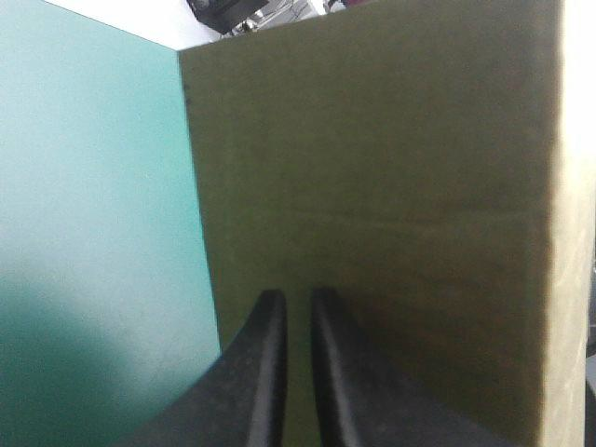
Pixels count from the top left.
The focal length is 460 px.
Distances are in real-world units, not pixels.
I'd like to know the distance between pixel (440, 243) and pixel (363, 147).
About 2.6 cm
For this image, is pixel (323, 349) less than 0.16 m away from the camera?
Yes
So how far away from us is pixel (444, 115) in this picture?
About 8.7 cm
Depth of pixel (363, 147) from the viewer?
About 10.0 cm
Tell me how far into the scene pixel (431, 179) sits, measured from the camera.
About 9.2 cm
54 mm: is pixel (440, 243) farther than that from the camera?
Yes
